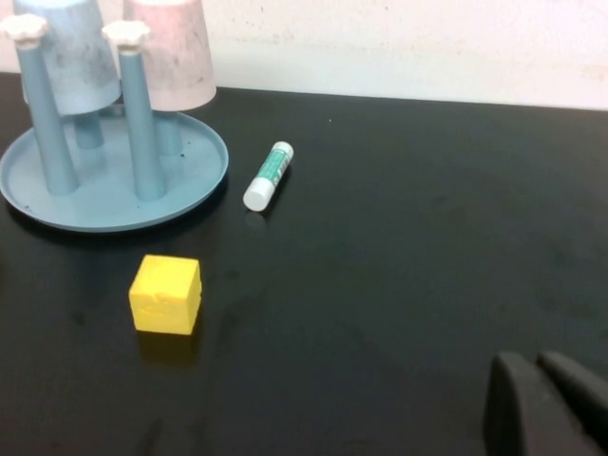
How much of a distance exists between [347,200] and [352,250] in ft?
0.20

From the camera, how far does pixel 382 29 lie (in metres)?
0.61

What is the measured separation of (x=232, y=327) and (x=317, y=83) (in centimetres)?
37.7

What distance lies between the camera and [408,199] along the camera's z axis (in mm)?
477

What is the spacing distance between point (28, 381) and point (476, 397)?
0.826 ft

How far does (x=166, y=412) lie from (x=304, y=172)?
25.2 cm

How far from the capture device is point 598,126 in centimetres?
59.5

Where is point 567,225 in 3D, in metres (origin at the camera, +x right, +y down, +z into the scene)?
(0.217, -0.008, 0.464)

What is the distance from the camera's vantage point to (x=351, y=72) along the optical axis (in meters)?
0.64

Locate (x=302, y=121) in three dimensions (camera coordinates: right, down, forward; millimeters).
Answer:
(6, -113, 566)

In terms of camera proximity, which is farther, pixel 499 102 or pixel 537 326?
pixel 499 102

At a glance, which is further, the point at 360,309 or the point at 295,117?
the point at 295,117

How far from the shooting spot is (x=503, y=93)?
642 mm

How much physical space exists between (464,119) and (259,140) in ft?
0.70

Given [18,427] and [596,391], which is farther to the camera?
[18,427]

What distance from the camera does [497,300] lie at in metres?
0.39

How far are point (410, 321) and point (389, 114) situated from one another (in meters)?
0.28

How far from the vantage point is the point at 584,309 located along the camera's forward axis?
0.39 metres

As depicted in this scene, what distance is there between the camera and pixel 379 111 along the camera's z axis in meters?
0.59

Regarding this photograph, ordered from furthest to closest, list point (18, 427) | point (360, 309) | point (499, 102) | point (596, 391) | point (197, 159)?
point (499, 102) → point (197, 159) → point (360, 309) → point (18, 427) → point (596, 391)

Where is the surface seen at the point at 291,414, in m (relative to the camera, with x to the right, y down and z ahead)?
(-0.003, 0.098, 0.315)

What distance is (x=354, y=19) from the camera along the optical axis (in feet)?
1.98

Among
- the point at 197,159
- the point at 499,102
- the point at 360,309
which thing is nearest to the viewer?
the point at 360,309
